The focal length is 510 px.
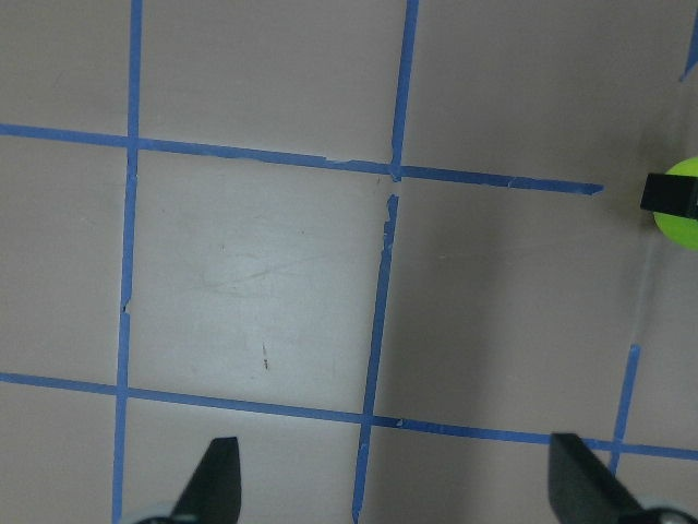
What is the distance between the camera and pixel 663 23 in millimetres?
425

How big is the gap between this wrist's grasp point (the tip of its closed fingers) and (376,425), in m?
0.345

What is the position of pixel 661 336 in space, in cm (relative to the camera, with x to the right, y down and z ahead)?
(28.6, 6.7, 46.6)

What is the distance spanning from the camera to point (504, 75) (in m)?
0.437

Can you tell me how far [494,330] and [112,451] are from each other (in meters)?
0.394

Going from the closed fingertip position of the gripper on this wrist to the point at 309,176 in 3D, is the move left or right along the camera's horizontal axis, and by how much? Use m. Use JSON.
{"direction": "left", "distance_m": 0.051}

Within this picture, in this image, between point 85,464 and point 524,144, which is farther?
point 85,464

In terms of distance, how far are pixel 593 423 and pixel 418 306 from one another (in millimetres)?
203

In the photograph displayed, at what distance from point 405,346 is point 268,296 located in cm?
13.7

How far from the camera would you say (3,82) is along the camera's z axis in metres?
0.454

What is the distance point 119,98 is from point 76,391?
0.930ft

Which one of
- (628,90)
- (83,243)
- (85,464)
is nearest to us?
(628,90)

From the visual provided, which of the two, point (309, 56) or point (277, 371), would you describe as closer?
point (309, 56)

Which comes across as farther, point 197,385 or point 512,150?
point 197,385

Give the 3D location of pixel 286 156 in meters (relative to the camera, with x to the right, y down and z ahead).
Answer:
(-0.059, -0.096, 0.454)

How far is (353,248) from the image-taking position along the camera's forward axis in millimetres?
465

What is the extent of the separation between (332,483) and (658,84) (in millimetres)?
471

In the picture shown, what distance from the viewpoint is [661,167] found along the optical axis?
1.455 ft

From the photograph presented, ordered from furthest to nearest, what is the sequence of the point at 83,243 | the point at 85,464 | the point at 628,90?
the point at 85,464 > the point at 83,243 > the point at 628,90

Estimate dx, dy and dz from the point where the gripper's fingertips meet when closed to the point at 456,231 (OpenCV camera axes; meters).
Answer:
(0.082, -0.087, 0.299)

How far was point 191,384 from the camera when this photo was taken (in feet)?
1.612

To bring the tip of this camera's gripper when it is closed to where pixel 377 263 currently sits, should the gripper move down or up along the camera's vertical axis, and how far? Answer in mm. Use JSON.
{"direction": "up", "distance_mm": 58}

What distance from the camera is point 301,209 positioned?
1.513 ft

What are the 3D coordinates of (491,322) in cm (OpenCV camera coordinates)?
(13.0, 5.4, 47.1)

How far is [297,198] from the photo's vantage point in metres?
0.460

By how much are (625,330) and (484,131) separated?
0.225 metres

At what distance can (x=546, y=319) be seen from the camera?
468 mm
